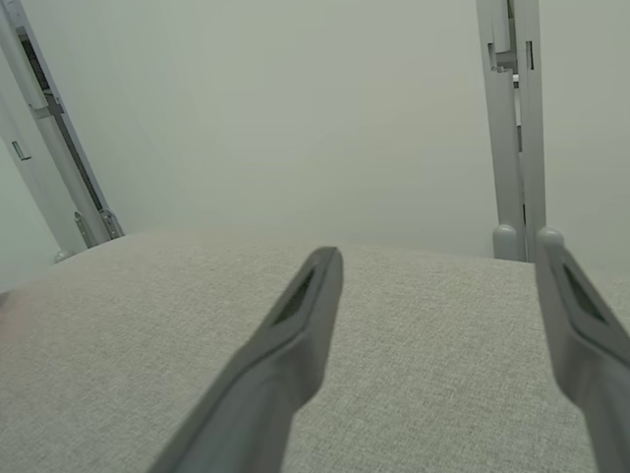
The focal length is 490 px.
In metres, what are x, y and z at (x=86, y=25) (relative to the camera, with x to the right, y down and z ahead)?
(-0.453, -0.429, 1.075)

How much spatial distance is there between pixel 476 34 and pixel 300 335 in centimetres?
62.9

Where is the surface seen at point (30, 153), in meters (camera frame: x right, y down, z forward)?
(-0.541, -0.162, 1.063)

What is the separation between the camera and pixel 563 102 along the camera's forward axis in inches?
22.62

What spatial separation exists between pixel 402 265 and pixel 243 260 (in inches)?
6.66

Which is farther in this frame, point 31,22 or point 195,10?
point 31,22

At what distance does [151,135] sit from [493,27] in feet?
2.54

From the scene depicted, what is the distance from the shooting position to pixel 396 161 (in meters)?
0.78

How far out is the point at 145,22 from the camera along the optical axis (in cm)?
96.9

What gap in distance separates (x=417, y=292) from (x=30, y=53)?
1180mm

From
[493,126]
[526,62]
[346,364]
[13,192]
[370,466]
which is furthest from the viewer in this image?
[13,192]

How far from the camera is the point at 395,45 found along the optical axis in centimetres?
68.7

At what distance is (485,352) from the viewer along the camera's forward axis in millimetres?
283

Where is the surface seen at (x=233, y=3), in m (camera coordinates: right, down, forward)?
(-0.131, -0.382, 0.827)

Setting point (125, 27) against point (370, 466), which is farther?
point (125, 27)

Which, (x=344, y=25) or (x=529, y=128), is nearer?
(x=529, y=128)

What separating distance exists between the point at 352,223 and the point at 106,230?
71.5 cm

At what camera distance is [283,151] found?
35.98 inches

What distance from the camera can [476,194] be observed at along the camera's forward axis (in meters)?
0.71

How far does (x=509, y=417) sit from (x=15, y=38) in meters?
1.26

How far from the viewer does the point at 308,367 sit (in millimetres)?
91

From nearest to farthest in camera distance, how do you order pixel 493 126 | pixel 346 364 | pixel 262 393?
1. pixel 262 393
2. pixel 346 364
3. pixel 493 126

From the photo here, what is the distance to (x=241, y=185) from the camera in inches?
40.28
